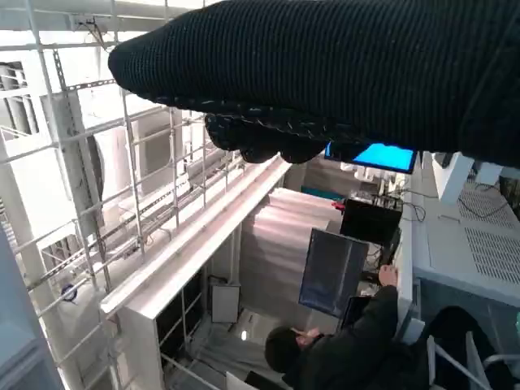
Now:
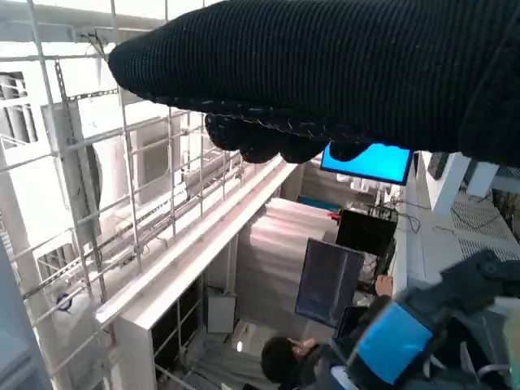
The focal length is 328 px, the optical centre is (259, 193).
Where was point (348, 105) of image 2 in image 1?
on the gripper
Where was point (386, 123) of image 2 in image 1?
on the gripper
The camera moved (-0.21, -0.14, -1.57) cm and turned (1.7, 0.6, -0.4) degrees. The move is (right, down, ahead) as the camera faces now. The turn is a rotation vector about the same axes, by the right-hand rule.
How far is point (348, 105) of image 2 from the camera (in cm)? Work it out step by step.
In image 1: it moves with the camera, so can't triangulate
Estimated depth ≈ 6.2 cm
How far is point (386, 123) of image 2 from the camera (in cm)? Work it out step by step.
In image 1: it moves with the camera, so can't triangulate
Estimated depth ≈ 6.1 cm
